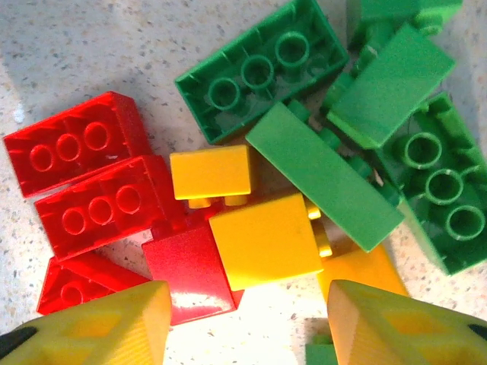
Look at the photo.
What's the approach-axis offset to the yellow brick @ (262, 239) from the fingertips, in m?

0.03

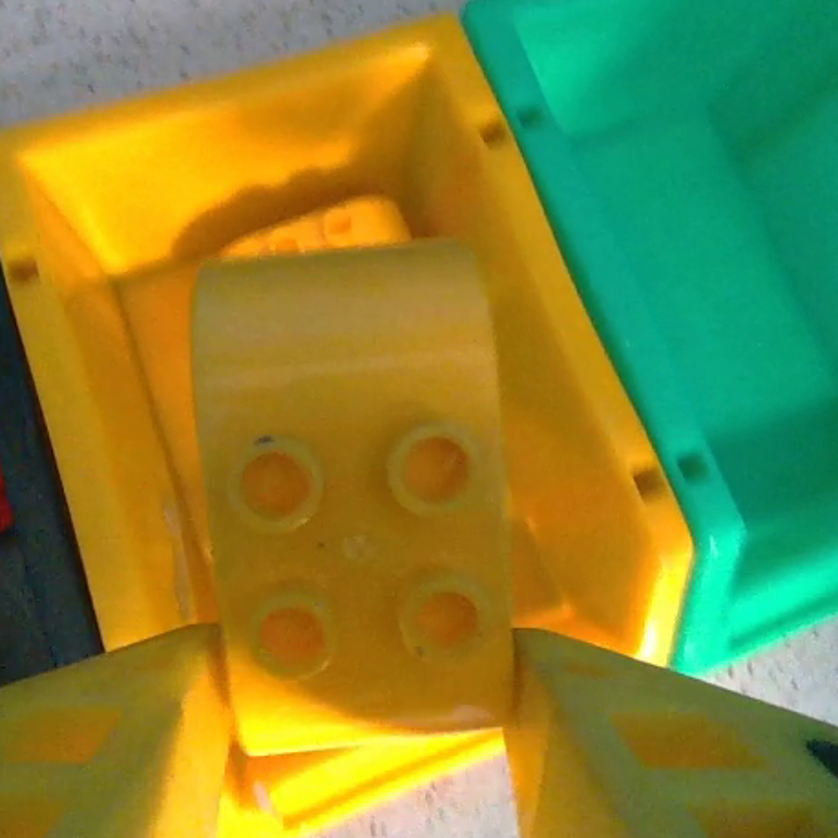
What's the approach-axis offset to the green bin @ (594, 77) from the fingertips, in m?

0.17

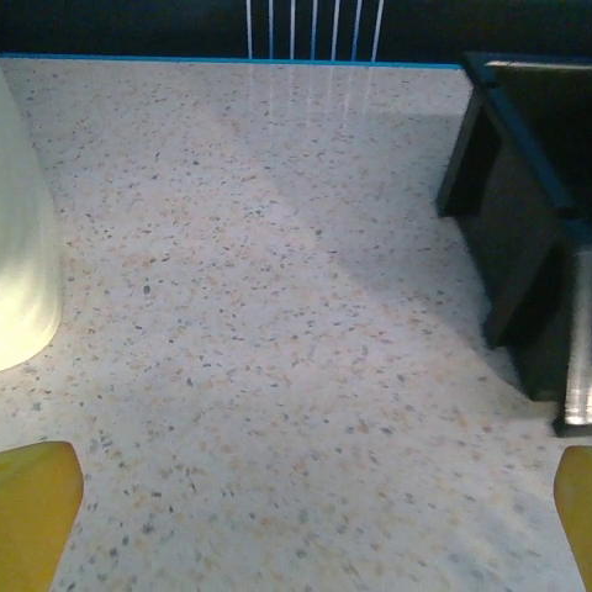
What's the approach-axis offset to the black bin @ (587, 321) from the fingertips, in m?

0.07

